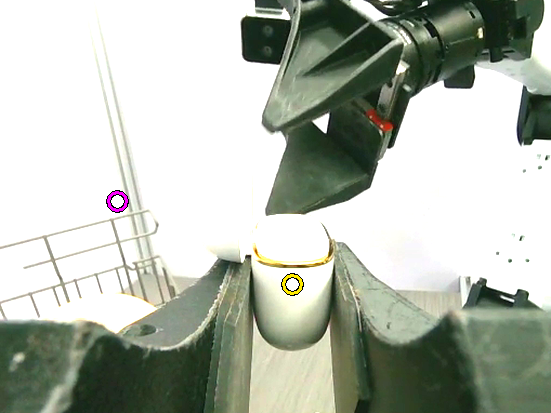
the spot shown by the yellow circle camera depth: 11.3cm
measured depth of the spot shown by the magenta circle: 98.3cm
